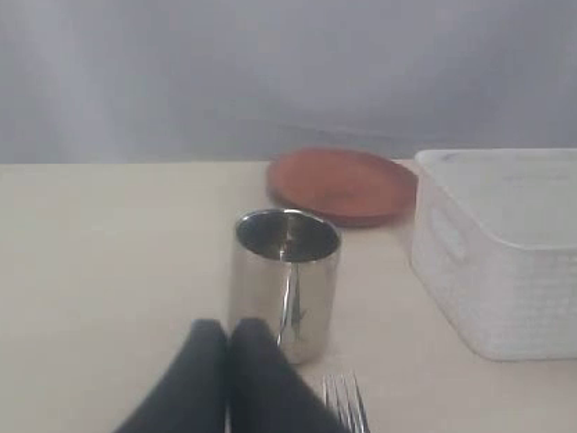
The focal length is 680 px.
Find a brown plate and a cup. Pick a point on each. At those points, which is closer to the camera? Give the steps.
Brown plate: at (343, 185), depth ≈ 69.5 cm
Cup: at (287, 279), depth ≈ 39.8 cm
Comparison: 39.8 < 69.5
Closer: cup
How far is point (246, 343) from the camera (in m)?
0.104
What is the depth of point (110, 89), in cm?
104.6
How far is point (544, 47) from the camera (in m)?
1.115
